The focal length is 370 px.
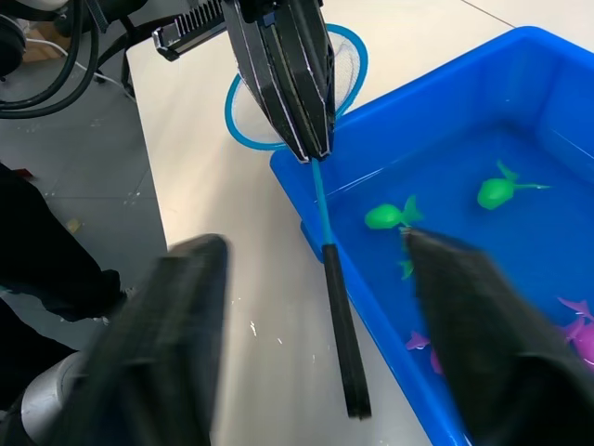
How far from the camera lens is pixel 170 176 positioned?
0.36 metres

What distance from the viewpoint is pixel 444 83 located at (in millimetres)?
235

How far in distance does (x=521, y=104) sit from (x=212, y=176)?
0.26 m

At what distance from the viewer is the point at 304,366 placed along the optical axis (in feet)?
0.71

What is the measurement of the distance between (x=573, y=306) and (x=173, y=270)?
0.20 m

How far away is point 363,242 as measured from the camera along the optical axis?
0.24m

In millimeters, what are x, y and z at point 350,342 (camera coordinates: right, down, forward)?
(13, 30, 90)

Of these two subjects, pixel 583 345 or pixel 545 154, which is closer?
pixel 583 345

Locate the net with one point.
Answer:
(329, 255)

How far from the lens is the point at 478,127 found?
26.5cm

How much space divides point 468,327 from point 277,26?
10.9cm

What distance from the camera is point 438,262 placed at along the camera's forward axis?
3.07 inches

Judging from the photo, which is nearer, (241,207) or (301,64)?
(301,64)

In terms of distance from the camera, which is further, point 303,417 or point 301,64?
point 303,417

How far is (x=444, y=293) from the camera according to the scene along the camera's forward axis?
7.4 cm

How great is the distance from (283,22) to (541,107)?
8.28 inches

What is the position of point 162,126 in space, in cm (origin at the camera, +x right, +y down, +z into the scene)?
(-15.6, -10.8, 42.1)

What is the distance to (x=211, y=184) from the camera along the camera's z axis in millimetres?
340
